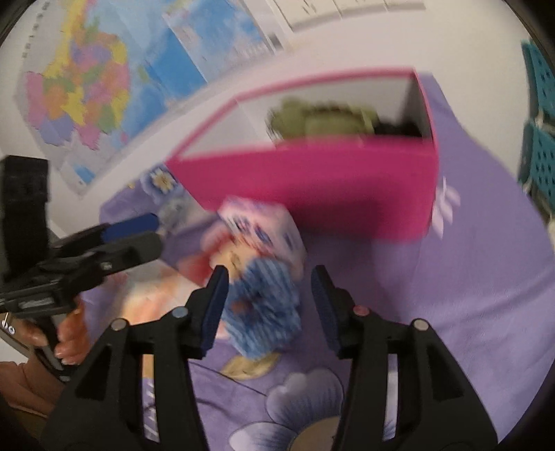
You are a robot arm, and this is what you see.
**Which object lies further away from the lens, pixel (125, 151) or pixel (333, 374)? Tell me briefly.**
I'd go with pixel (125, 151).

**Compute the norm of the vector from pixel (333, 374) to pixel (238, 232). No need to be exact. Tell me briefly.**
The distance is about 15 cm.

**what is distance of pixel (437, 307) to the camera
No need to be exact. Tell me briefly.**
About 10 cm.

